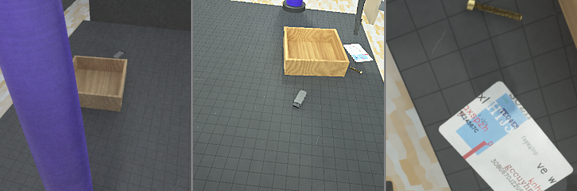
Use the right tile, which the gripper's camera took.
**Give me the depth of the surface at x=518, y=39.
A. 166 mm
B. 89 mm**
A

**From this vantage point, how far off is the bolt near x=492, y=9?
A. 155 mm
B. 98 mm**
A

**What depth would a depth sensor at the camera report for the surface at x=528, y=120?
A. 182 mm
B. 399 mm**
A

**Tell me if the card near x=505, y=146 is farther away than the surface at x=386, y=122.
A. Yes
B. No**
B

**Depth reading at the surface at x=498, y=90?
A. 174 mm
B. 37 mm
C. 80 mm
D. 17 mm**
A

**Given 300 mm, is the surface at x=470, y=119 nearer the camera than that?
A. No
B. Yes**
B

